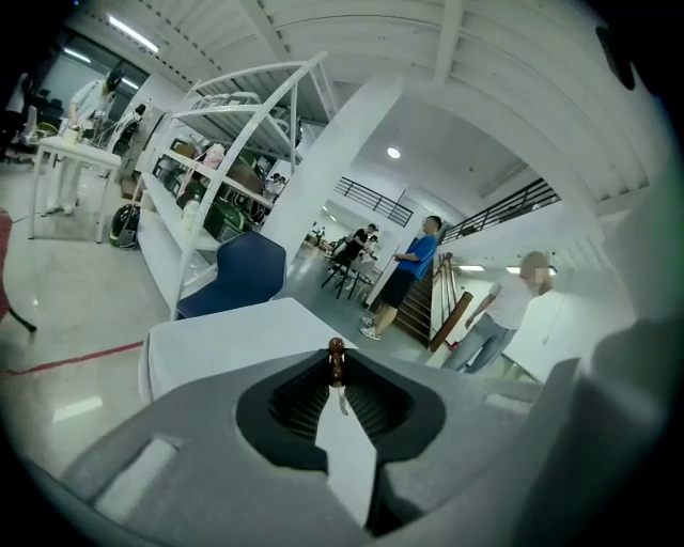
Between the spot at column 368, row 133 and the spot at column 309, row 318, the one more in the foreground is the spot at column 309, row 318.
Between the spot at column 227, row 332 and the spot at column 270, row 203, the nearer to the camera turns out to be the spot at column 227, row 332.
As the crow flies, the spot at column 238, row 220 to the spot at column 368, row 133 is 1225 millimetres.
The z-distance from the camera to the spot at column 223, row 325 is 398 millimetres.
Of the spot at column 266, row 352 and the spot at column 238, row 220, the shallower in depth is the spot at column 266, row 352.
Going straight from the spot at column 223, row 325 to the spot at column 309, row 318 covers 387 millimetres.
Between the spot at column 227, row 332 and the spot at column 266, row 352, the distance is 125 millimetres.
